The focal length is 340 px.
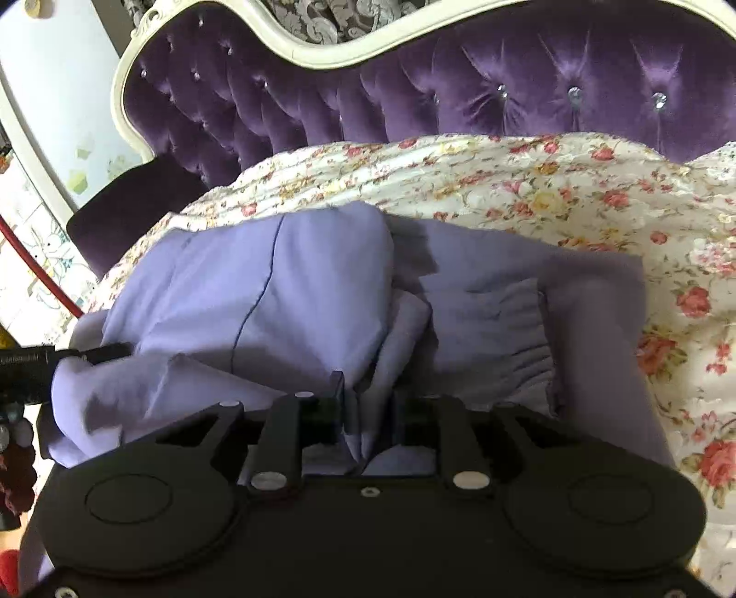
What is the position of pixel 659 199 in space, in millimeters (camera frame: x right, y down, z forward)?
(214, -77, 180)

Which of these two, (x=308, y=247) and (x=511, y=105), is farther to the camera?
(x=511, y=105)

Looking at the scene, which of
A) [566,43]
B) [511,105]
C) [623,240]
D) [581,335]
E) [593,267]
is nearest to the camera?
[581,335]

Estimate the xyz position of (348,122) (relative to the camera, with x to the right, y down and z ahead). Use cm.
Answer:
(-3.9, -29.3, 50.6)

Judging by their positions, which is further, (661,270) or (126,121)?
(126,121)

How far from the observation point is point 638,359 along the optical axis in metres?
0.121

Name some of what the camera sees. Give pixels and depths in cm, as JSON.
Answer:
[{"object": "floral quilt", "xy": [575, 184], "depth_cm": 22.3}]

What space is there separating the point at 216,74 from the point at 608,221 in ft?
2.414

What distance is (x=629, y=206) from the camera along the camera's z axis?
18.9 cm

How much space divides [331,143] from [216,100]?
1.055 ft

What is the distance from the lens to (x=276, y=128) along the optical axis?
594mm

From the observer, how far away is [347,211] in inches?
7.40

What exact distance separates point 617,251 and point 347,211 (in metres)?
0.164

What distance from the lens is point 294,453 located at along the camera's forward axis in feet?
0.209

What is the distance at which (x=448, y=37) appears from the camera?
1.033ft

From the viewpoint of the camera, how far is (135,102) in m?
0.581

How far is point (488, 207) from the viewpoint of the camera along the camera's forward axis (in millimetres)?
245

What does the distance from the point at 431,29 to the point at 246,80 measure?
404 millimetres
